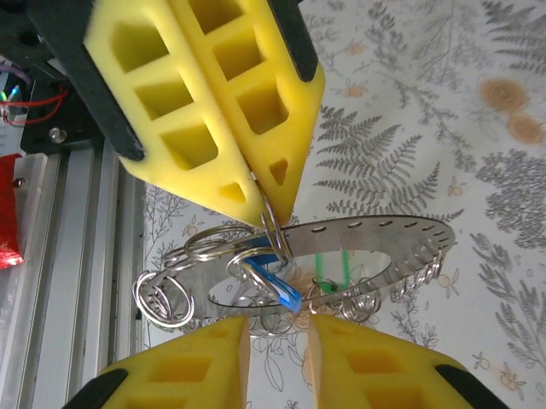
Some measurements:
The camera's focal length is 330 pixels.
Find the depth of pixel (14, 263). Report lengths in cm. around 23.8 cm
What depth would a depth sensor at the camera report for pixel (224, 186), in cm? around 7.9 cm
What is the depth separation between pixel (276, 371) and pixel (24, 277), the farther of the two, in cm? around 3.5 cm
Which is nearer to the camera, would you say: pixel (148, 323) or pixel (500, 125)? pixel (148, 323)
